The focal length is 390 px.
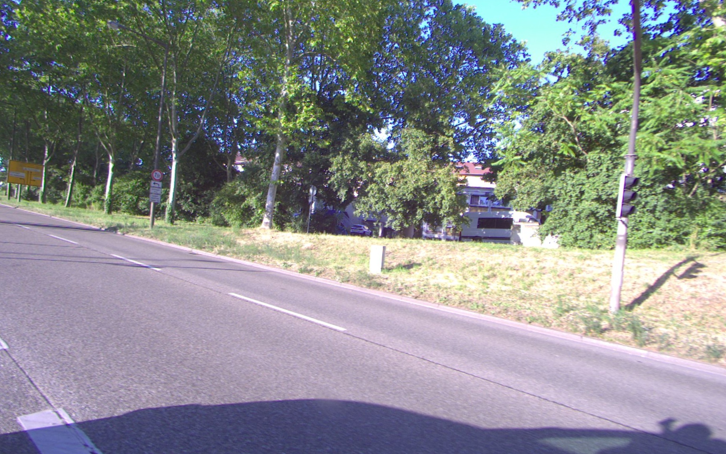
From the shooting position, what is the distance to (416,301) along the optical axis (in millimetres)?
9525

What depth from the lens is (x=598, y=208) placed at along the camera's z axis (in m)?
16.4

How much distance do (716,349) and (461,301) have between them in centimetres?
444

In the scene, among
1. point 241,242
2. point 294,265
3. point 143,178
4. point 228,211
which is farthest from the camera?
point 143,178

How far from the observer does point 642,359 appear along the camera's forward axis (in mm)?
6546

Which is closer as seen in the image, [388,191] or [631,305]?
[631,305]

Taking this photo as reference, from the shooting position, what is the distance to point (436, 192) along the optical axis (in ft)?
67.7

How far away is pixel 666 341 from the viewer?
275 inches

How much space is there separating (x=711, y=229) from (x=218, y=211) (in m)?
32.1

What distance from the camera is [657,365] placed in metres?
6.19

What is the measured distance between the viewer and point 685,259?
11557 mm

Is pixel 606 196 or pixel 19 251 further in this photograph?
pixel 606 196

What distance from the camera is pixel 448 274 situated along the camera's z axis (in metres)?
11.6

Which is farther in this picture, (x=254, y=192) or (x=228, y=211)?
(x=228, y=211)

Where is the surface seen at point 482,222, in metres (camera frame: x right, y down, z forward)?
(8.97, -0.34, 29.36)

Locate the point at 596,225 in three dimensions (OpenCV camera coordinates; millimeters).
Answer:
(10131, -48, 17005)

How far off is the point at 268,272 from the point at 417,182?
10.5 m

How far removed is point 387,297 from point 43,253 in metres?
9.04

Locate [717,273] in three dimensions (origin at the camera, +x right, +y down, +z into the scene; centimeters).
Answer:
(940, 118, 1040)

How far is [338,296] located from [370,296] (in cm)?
101

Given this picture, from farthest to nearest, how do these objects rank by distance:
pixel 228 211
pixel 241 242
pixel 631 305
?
pixel 228 211 > pixel 241 242 > pixel 631 305

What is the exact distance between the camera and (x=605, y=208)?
1629 centimetres

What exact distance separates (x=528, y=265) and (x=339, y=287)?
5.93 m
